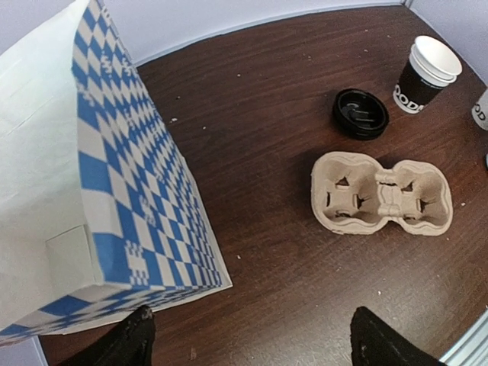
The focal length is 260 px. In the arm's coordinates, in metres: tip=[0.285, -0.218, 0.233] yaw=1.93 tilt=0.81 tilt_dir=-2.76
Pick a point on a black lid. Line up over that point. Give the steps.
Black lid: at (360, 113)
Going straight down, the gripper lands at: (256, 300)
Gap right in the picture ≈ 0.163 m
Gap up in the picture ≈ 0.264 m
Picture right, in the arm's axes = (cos(yaw), sin(yaw)) = (cos(1.93), sin(1.93)) = (-0.352, 0.936)
Picture up, in the arm's axes = (-sin(yaw), cos(yaw)) = (-0.936, -0.352)
Move = gap right × picture right + gap up × picture up = 0.163 × (-0.352, 0.936) + 0.264 × (-0.936, -0.352) = (-0.304, 0.060) m
Goal = tip + move = (0.285, -0.218) + (-0.304, 0.060) = (-0.019, -0.158) m
Length of the move = √((-0.304)² + 0.060²) = 0.310 m
Lined up to begin with (within 0.02 m)? 0.310 ≥ 0.02, so no
